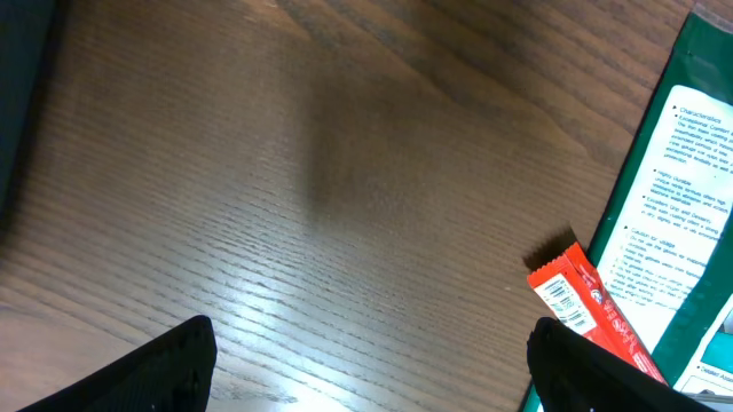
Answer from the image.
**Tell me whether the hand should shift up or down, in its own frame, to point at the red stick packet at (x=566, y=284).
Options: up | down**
down

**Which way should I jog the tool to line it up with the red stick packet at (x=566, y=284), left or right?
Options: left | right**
right

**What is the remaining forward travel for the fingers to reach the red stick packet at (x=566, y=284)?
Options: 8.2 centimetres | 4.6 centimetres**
8.2 centimetres

